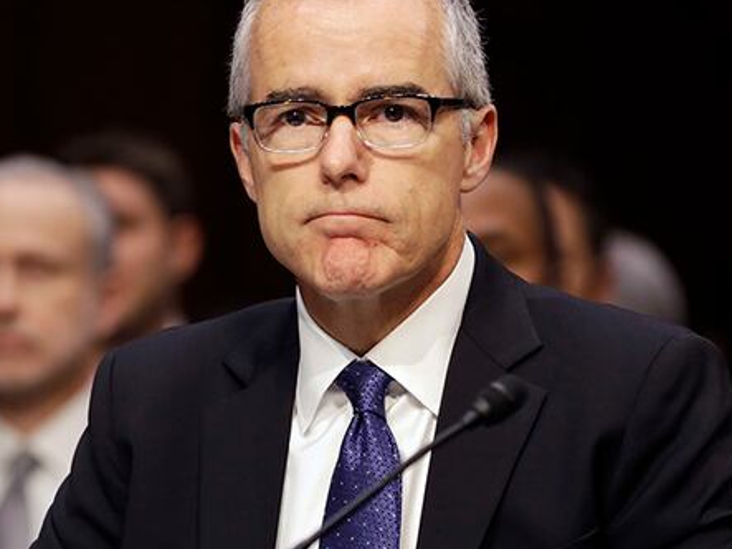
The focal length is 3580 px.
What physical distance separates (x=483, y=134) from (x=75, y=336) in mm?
3222

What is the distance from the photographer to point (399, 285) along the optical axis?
442 centimetres

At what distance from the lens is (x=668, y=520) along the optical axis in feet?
13.2

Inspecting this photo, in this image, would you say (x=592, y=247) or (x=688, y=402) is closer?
(x=688, y=402)

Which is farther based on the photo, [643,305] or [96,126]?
[96,126]

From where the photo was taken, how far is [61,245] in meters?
7.77

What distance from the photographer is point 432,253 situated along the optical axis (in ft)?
14.3

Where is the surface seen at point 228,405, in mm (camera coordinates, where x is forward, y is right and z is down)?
(4519, -173, 166)

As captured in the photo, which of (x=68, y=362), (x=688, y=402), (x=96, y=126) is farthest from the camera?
(x=96, y=126)

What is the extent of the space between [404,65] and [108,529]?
70 cm

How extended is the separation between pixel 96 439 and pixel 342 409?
0.32 metres

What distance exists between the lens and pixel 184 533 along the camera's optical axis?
14.3 feet

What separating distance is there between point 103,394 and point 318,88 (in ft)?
2.00

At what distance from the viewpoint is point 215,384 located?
4585 mm

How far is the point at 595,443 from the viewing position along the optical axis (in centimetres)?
417

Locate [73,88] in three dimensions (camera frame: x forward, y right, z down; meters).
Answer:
(12.43, -1.01, -0.65)

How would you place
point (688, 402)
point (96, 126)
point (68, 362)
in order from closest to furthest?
point (688, 402) → point (68, 362) → point (96, 126)

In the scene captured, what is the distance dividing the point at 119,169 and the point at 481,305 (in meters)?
4.65

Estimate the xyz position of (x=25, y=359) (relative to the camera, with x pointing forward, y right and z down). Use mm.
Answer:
(7513, -714, 178)

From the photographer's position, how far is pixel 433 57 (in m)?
4.29

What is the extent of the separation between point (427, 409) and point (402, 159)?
333 mm

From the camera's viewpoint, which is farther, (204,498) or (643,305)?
(643,305)

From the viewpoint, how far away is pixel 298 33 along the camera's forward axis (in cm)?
425
